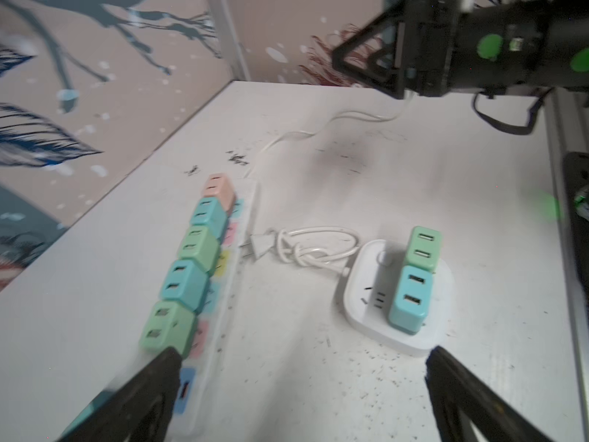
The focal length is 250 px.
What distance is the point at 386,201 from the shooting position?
35.7 centimetres

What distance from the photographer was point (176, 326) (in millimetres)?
239

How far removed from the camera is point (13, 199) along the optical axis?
429 mm

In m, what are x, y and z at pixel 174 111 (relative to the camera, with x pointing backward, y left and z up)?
(-0.631, 0.302, 0.259)

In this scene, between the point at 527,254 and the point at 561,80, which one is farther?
the point at 527,254

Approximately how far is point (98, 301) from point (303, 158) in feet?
1.22

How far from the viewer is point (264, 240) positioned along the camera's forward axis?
0.33 meters

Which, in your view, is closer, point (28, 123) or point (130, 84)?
point (28, 123)

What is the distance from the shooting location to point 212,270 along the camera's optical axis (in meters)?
0.30

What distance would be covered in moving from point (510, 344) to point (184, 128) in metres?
0.68

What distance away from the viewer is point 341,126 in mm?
485

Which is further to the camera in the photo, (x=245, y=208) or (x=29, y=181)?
(x=29, y=181)

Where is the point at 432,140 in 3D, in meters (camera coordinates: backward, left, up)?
(-0.412, -0.235, 0.129)

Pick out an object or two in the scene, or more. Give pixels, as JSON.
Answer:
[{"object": "bundled white cord", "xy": [303, 255]}]

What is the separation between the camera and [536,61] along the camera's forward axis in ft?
0.58

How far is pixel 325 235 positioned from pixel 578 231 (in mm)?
285

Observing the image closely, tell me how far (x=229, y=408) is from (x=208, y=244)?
6.19 inches

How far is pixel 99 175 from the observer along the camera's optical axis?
20.66 inches
